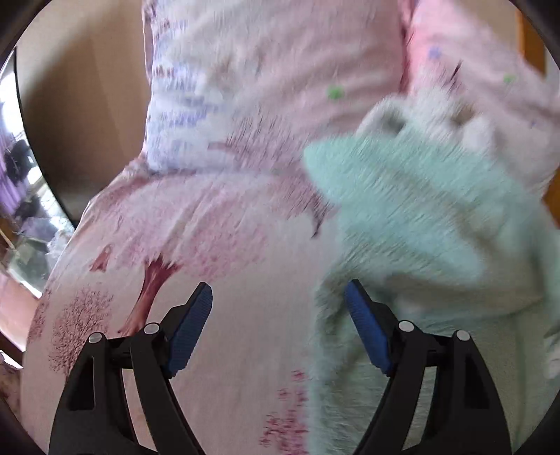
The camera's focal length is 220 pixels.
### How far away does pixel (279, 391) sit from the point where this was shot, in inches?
4 in.

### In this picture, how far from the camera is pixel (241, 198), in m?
0.26 m.

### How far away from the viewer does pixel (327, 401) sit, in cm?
10 cm.

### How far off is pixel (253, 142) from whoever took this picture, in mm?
259 mm.

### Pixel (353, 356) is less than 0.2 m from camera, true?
Yes.

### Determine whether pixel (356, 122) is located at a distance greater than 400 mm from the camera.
No.

